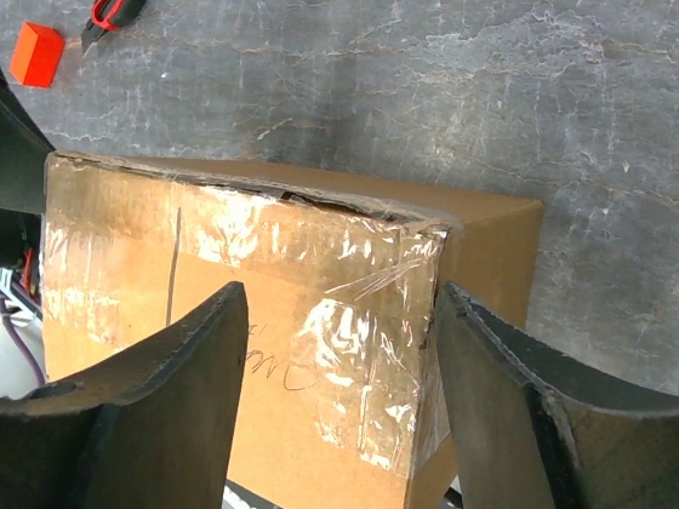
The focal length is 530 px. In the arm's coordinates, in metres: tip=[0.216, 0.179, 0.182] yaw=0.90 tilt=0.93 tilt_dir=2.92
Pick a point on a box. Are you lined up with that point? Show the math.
Box: pixel (340, 245)
Where the gripper would land if lowered straight down: (359, 284)
Offset right in the image ≈ -0.007 m
Offset up in the image ≈ 0.011 m
Image right, in the arm's axes = (cos(yaw), sin(yaw)) = (cos(0.90), sin(0.90)) = (0.622, 0.783)
Image up, in the arm's axes = (-sin(yaw), cos(yaw)) = (-0.783, 0.622)
Move = offset right × image right + offset up × image up = -0.007 × (0.622, 0.783) + 0.011 × (-0.783, 0.622) = (-0.013, 0.001) m
New position = tip + move = (0.216, 0.179) + (-0.013, 0.001) = (0.203, 0.180) m
Distance to move = √((-0.013)² + 0.001²) = 0.013 m
Lined up (within 0.02 m)? 0.013 < 0.02, so yes
